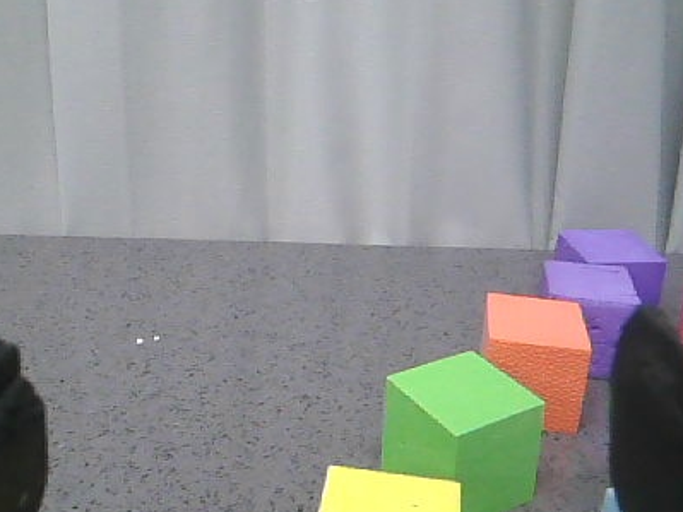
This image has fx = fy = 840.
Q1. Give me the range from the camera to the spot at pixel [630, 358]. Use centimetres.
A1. It's roughly 9.9 centimeters from the lens.

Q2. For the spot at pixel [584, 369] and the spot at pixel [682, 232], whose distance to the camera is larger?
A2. The spot at pixel [682, 232] is further.

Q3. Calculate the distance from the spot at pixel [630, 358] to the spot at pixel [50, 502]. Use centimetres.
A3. The distance is about 41.0 centimeters.

